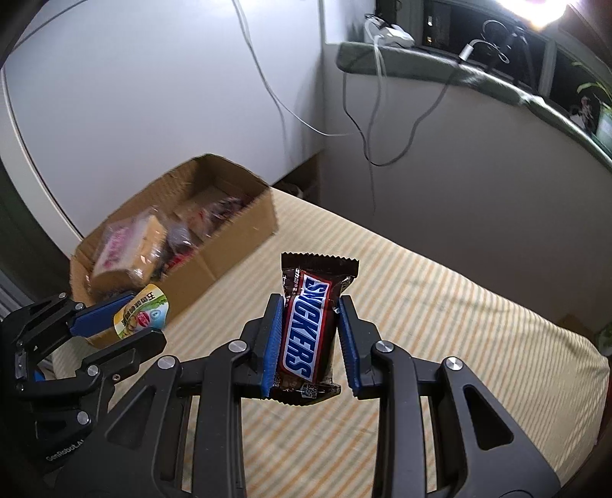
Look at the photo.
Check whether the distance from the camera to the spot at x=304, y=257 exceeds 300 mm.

no

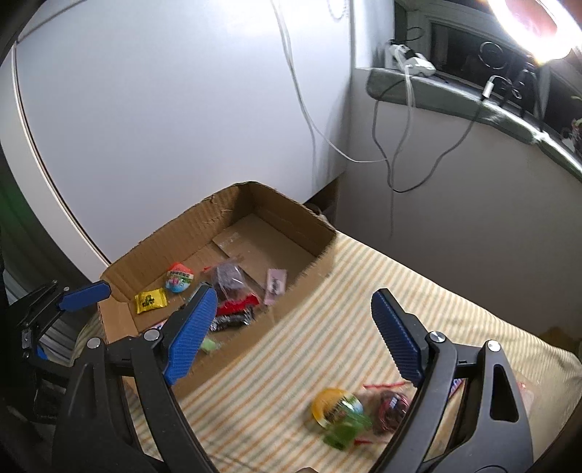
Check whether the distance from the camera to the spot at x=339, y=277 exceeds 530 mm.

no

